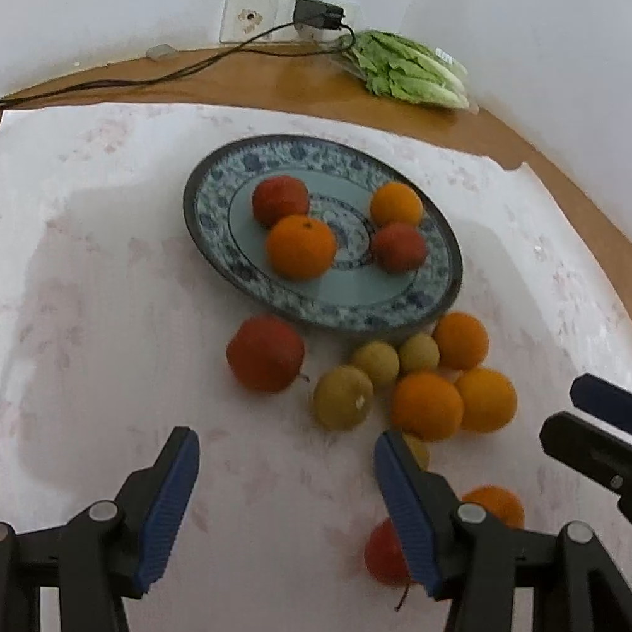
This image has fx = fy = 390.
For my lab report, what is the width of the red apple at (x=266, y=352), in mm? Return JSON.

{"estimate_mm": 30}

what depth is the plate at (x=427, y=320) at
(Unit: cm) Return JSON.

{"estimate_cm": 19.4}

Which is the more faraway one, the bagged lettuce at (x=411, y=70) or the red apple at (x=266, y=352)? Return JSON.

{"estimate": "bagged lettuce"}

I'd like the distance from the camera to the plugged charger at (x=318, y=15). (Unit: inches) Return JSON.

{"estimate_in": 15.9}

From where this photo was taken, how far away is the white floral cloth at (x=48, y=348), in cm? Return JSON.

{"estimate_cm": 15.6}

